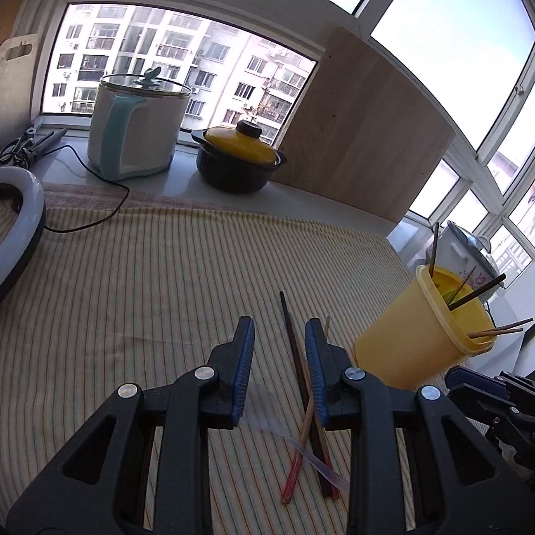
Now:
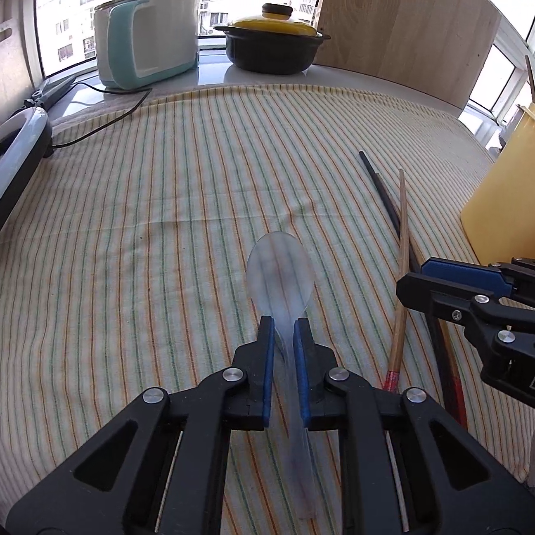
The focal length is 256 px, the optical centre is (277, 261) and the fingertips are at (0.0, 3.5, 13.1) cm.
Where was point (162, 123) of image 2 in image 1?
[134, 237]
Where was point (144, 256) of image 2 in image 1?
[121, 360]
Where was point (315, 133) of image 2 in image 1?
[249, 269]
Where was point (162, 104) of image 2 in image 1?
[136, 215]
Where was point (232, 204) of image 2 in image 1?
[181, 332]
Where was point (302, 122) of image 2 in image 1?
[241, 256]
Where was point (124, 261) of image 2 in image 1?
[107, 360]
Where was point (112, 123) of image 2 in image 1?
[94, 225]
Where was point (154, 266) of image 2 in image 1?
[128, 369]
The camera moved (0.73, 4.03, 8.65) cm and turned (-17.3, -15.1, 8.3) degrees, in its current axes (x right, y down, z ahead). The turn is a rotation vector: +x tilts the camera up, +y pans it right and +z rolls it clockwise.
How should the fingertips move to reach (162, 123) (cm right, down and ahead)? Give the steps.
Same point in image 1: (134, 237)
Lens distortion: too large to triangulate
Estimated depth ≈ 20.7 cm
Right of the camera ≈ -11.3 cm
Down from the camera ≈ -13.6 cm
Offset = (right, down, depth) - fingertips = (-11.3, -13.6, 20.7) - (0.0, 3.5, 13.1) = (-11.3, -17.1, 7.6) cm
If I closed now, would that point be between the fingertips? no
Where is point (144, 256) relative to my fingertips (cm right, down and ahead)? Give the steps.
Same point in image 1: (121, 360)
Lens distortion: too large to triangulate
Estimated depth ≈ 13.5 cm
Right of the camera ≈ -7.8 cm
Down from the camera ≈ -0.3 cm
Offset = (right, down, depth) - fingertips = (-7.8, -0.3, 13.5) - (0.0, 3.5, 13.1) = (-7.8, -3.8, 0.4) cm
If I closed now, would that point be between the fingertips? no
